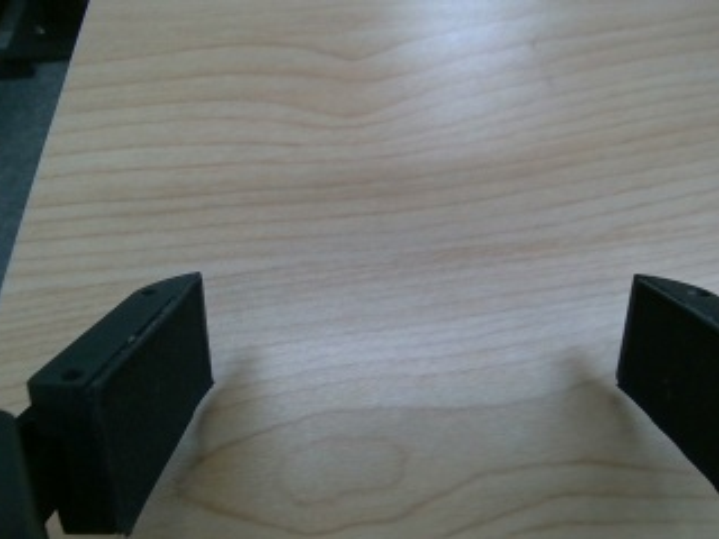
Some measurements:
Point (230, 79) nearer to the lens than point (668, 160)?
No
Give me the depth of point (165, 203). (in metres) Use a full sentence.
From the lens, point (165, 203) is about 0.131 m away.
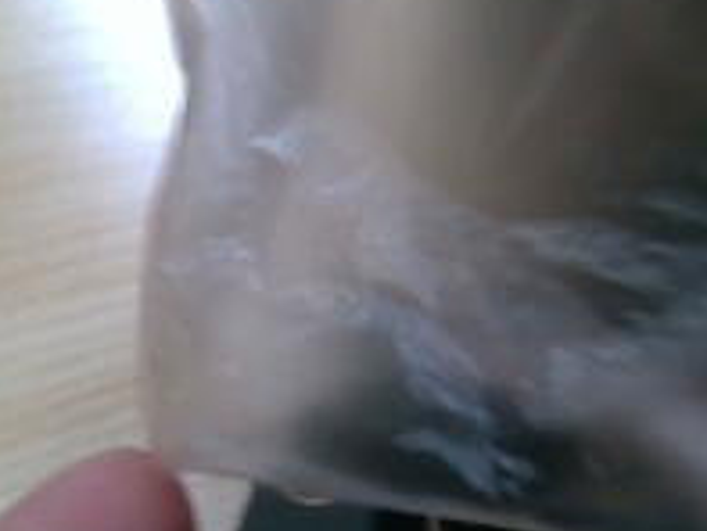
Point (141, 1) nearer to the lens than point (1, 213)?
No
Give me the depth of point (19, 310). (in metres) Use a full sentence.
From the lens, point (19, 310) is about 0.185 m away.
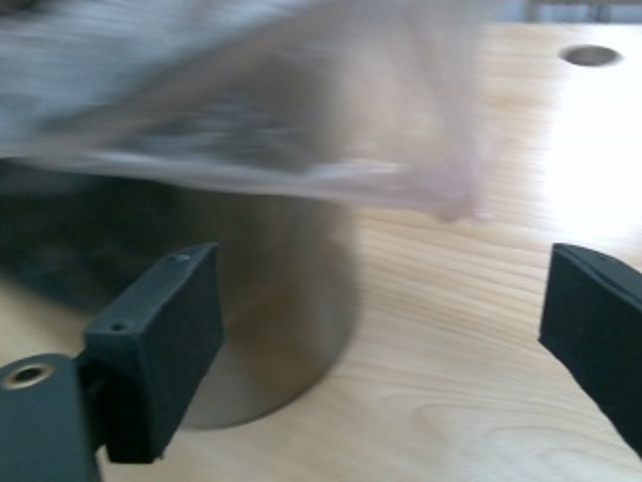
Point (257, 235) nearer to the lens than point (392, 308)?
Yes
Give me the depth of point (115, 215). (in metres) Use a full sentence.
From the lens, point (115, 215) is about 0.128 m away.
